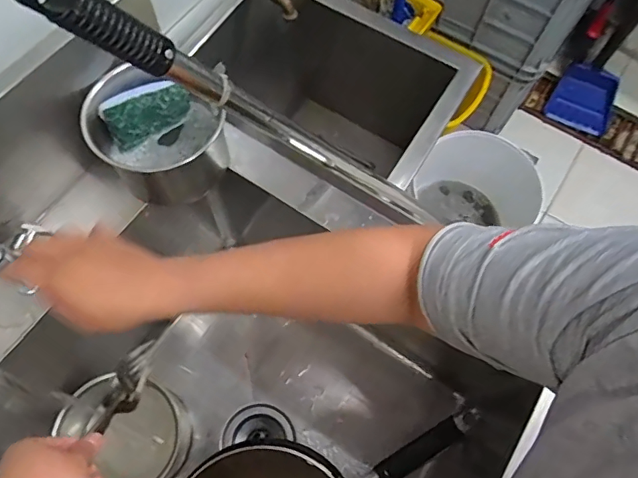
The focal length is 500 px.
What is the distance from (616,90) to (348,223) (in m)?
1.533

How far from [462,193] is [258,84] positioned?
0.619 m

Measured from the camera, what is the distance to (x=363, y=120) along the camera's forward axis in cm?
130.2

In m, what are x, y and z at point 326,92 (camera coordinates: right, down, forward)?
(0.018, -0.375, 1.270)

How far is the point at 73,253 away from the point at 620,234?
41.4 cm

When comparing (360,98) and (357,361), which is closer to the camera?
(357,361)

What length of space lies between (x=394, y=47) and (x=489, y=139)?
1.088 feet

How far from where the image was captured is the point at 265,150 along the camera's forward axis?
64.4 centimetres

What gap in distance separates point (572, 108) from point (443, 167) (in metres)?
0.683

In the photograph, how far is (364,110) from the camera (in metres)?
1.261

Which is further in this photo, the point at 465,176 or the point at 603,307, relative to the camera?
the point at 465,176

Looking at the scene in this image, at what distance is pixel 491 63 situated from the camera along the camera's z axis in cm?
130.0

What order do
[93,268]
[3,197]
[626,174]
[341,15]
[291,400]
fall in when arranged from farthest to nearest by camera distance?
1. [626,174]
2. [341,15]
3. [291,400]
4. [3,197]
5. [93,268]

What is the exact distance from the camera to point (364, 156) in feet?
4.599

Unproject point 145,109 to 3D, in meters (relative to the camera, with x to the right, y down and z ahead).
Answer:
(-0.207, -0.154, 0.590)

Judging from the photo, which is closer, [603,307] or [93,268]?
[603,307]

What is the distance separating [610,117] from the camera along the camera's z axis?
1.645m

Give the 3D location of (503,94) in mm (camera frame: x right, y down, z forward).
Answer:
(526, -414, 1415)

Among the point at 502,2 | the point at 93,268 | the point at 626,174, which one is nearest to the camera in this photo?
the point at 93,268

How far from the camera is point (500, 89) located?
1.390 metres

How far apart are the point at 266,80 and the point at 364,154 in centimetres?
33.5

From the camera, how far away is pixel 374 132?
1.321 m

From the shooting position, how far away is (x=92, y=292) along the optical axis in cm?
40.8
